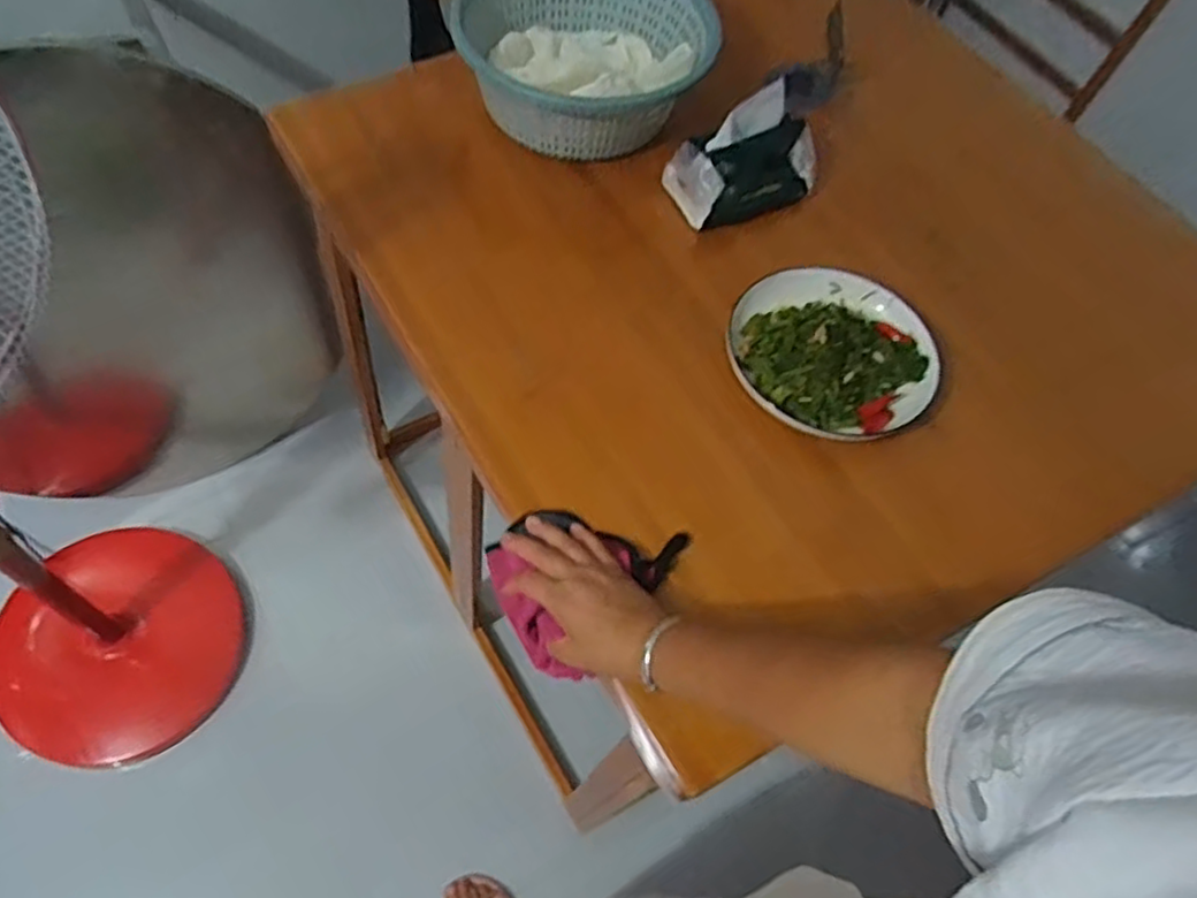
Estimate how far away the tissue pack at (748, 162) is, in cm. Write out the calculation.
Edge pixels: (681, 213), (808, 125)
Physical span ≈ 17.1 cm
Span in pixels = √((808 - 681)² + (213 - 125)²) = 155 px
Focal length ≈ 770 px
Depth = focal length · physical span / span in pixels = 770 · 17.1 / 155 = 84.9 cm
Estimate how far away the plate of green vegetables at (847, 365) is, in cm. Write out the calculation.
Edge pixels: (726, 353), (941, 353)
Physical span ≈ 21.3 cm
Span in pixels = 941 - 726 = 215 px
Depth = focal length · physical span / span in pixels = 770 · 21.3 / 215 = 76.3 cm
